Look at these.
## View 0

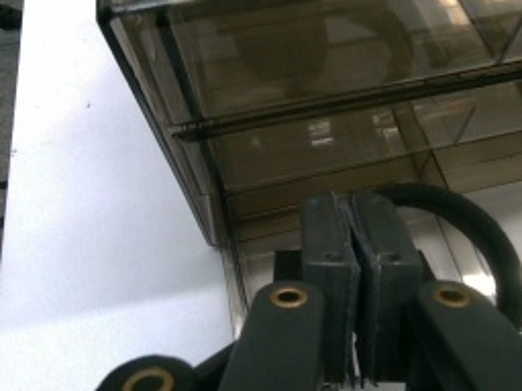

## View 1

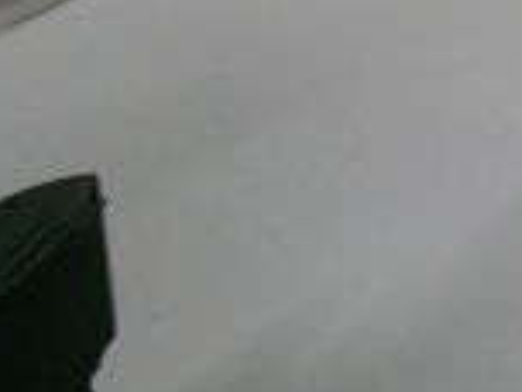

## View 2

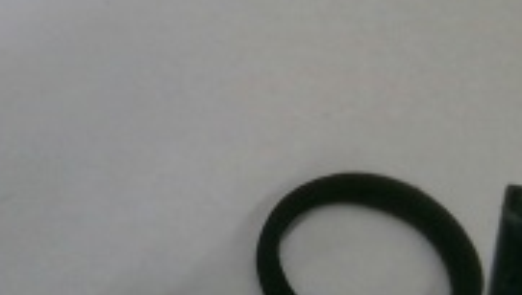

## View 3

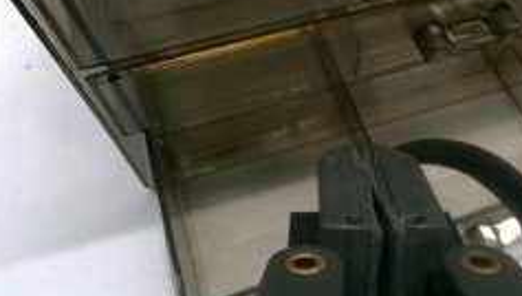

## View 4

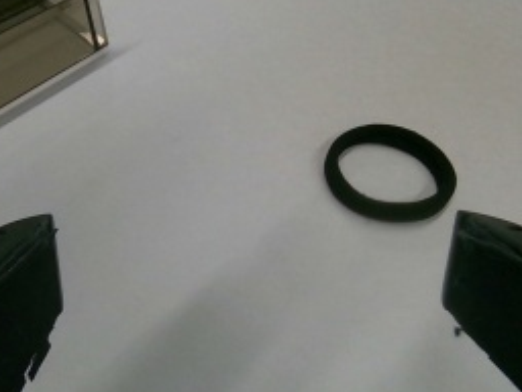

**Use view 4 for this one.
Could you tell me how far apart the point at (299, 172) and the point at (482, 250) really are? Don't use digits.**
Ten centimetres

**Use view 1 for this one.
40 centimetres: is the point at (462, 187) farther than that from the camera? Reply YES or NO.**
NO

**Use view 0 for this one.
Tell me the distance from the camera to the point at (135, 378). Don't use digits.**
Six centimetres

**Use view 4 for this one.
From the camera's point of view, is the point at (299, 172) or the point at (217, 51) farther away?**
The point at (217, 51)

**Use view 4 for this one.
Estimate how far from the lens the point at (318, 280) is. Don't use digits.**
Sixteen centimetres

